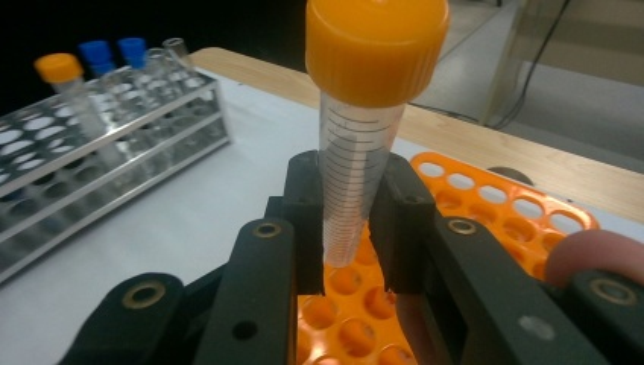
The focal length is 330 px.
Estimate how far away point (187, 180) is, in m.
0.32
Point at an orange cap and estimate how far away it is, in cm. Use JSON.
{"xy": [59, 69], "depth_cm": 21.4}
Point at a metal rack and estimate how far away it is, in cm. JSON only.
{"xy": [63, 187], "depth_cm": 25.3}
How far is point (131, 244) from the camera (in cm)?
26.7
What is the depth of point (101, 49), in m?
0.24
